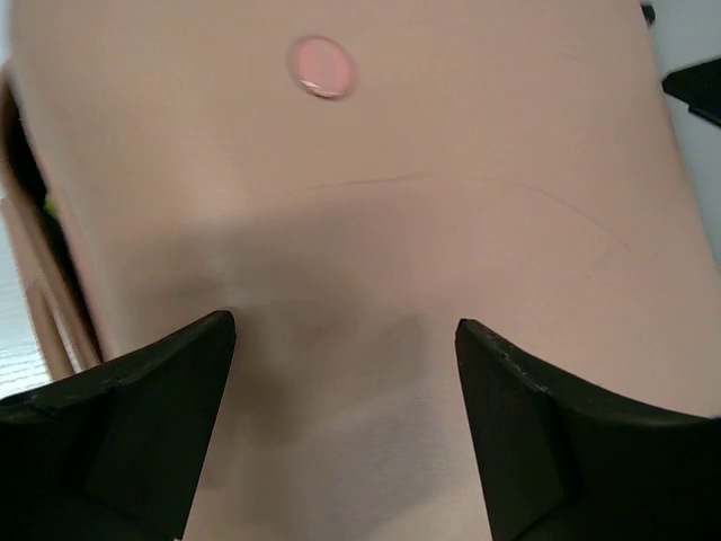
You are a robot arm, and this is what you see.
depth from camera for pixel (115, 342)
Use centimetres. Roughly is fine.

14 cm

Of the two, pixel (534, 389) and the small round pink disc near (322, 67), which is closest to the camera?

pixel (534, 389)

distance camera pixel (429, 504)
Use centimetres. Roughly is fine.

17 cm

What's the distance to pixel (594, 453) from the camera position? Use centimetres. Roughly is fine.

6 cm

Distance of pixel (147, 511) from the lens? Use centimetres. Roughly is fine.

9 cm

